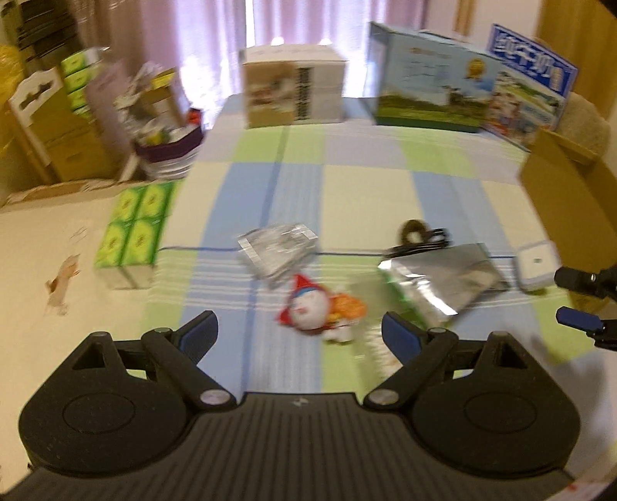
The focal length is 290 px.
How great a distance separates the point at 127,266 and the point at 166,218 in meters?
0.142

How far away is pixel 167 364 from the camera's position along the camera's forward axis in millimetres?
71

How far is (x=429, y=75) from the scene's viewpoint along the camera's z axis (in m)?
0.433

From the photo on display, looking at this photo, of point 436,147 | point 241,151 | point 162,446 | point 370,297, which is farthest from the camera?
point 436,147

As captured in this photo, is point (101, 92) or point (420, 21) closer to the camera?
point (101, 92)

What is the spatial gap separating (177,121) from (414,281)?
3.125 ft

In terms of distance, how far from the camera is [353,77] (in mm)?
1237

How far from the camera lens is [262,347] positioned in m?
0.264

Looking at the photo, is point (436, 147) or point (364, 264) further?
point (436, 147)

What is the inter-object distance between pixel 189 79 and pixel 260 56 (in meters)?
1.116

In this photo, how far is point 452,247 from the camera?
298 mm

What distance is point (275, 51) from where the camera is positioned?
44.2cm

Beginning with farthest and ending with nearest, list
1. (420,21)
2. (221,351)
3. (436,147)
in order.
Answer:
(420,21), (436,147), (221,351)

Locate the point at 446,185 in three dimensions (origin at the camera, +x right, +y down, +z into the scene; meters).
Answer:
(0.240, -0.100, 0.424)

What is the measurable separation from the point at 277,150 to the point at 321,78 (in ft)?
0.502

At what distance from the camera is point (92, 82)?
0.664 metres

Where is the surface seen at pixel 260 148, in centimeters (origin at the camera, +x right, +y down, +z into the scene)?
(-6.8, -16.3, 46.0)

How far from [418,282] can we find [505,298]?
0.534 feet

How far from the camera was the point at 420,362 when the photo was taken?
74 millimetres

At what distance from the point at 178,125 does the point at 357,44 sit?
0.943 meters

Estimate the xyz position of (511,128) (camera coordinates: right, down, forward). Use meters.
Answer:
(0.516, -0.286, 0.518)

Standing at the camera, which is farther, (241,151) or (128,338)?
(128,338)

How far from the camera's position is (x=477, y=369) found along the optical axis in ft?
0.212
